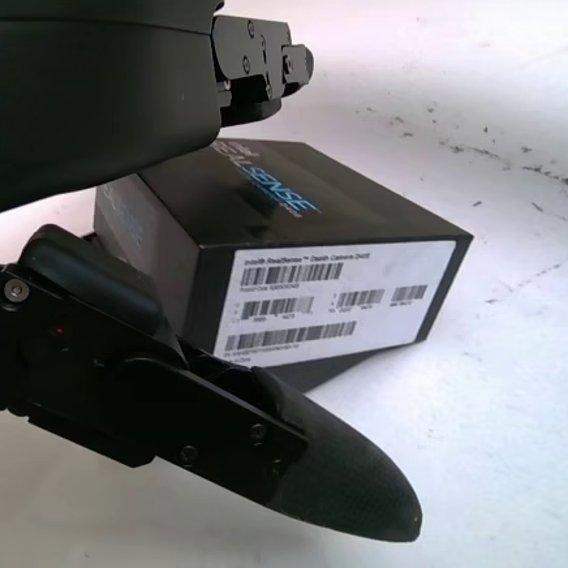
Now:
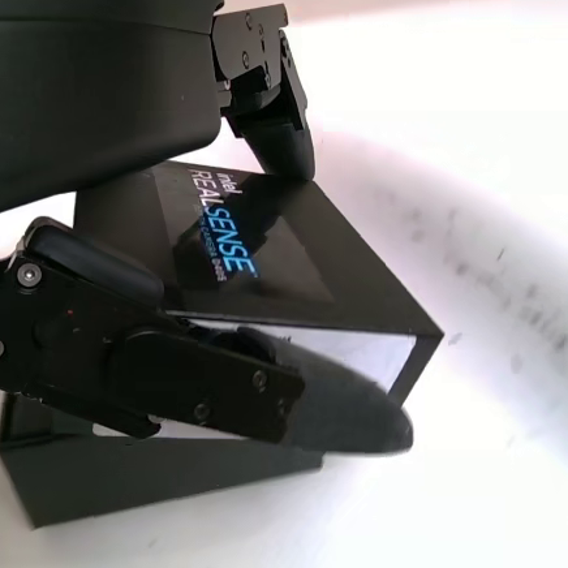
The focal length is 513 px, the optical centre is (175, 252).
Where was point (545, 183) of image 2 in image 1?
[489, 45]
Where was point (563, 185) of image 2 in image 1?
[506, 43]
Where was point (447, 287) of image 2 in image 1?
[443, 152]
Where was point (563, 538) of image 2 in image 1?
out of view
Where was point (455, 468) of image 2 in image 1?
[513, 289]
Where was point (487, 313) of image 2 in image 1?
[486, 163]
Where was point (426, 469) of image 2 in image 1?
[490, 297]
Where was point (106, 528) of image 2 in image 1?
hidden
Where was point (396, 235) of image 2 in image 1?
[379, 124]
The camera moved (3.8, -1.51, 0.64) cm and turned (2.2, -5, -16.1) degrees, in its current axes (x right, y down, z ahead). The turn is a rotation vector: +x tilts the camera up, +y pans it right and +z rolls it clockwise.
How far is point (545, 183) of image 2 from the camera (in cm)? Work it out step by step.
In image 1: (489, 45)
Lens distortion: small
With the camera's turn undone = (489, 45) rotated by (-2.2, 5, 16.1) degrees = (596, 161)
Disparity in x = 596 - 545 = 51 px
Pixels from centre = 596 - 175 = 421 px
Depth = (focal length * move right - pixels from centre * move ahead) / disparity = (513 * 3.8 - 421 * 0.64) / 51 = (1949.4 - 269.44) / 51 = 1679.96 / 51 = 32.9 cm
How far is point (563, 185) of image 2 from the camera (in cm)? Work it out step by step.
In image 1: (506, 43)
Lens distortion: small
With the camera's turn undone = (506, 43) rotated by (-2.2, 5, 16.1) degrees = (615, 163)
Disparity in x = 615 - 563 = 52 px
Pixels from centre = 615 - 175 = 440 px
Depth = (focal length * move right - pixels from centre * move ahead) / disparity = (513 * 3.8 - 440 * 0.64) / 52 = (1949.4 - 281.6) / 52 = 1667.8 / 52 = 32.1 cm
